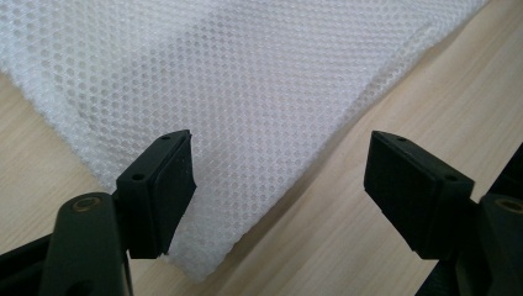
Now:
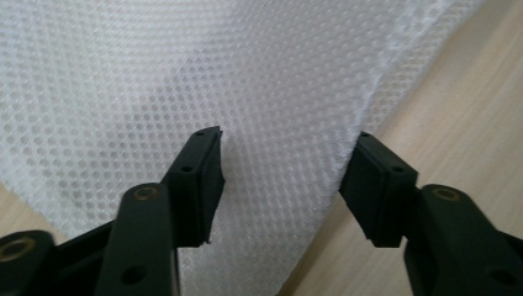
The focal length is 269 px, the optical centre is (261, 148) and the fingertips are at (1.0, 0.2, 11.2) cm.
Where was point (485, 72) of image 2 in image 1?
[461, 69]
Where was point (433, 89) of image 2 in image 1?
[421, 76]
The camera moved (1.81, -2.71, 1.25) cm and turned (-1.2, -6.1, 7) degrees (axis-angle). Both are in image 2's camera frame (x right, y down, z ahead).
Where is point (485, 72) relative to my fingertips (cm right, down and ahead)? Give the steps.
Match in image 1: (461, 69)
Lens distortion: small
Without the rotation = (461, 69) rotated by (1.2, 6.1, -7) degrees = (498, 27)
Parallax in y = 27 - 72 = -45 px
Pixels from centre = 27 - 148 = -121 px
Depth = (focal length · move down - pixels from centre · move ahead) / parallax = (269 · (-2.71) - (-121) · 1.25) / (-45) = (-728.99 - (-151.25)) / (-45) = -577.74 / (-45) = 12.8 cm
Right of the camera ≈ 10.8 cm
Down from the camera ≈ -3.7 cm
Offset = (right, down, depth) - fingertips = (10.8, -3.7, 12.8) - (1.0, 0.2, 11.2) = (9.8, -3.9, 1.6) cm
Would closing now pinch that exact spot? no
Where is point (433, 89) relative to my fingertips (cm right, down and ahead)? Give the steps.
Match in image 1: (421, 76)
Lens distortion: small
Without the rotation = (421, 76) rotated by (1.2, 6.1, -7) degrees = (452, 42)
Parallax in y = 42 - 89 = -47 px
Pixels from centre = 42 - 148 = -106 px
Depth = (focal length · move down - pixels from centre · move ahead) / parallax = (269 · (-2.71) - (-106) · 1.25) / (-47) = (-728.99 - (-132.5)) / (-47) = -596.49 / (-47) = 12.7 cm
Right of the camera = (x - centre x) · depth / focal length = (433 - 261) · 12.7 / 269 = 8.1 cm
Down from the camera = (y - centre y) · depth / focal length = (89 - 148) · 12.7 / 269 = -2.8 cm
Offset = (right, down, depth) - fingertips = (8.1, -2.8, 12.7) - (1.0, 0.2, 11.2) = (7.1, -3.0, 1.5) cm
Would closing now pinch that exact spot? no
